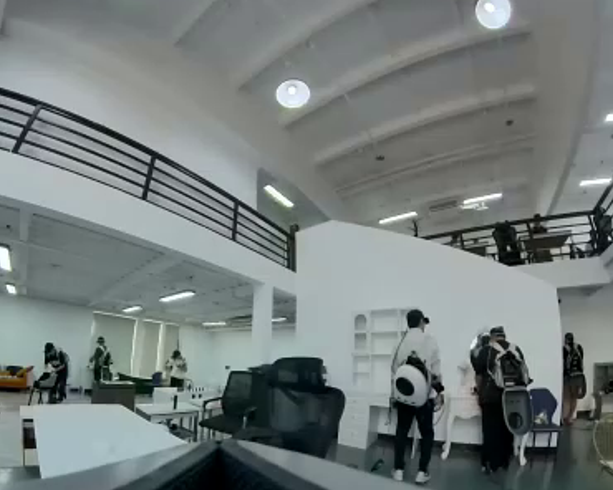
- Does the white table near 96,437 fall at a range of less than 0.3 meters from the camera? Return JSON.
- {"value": false}
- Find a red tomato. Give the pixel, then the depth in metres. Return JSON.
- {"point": null, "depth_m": null}
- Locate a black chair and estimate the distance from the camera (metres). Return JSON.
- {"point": [307, 411], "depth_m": 1.03}
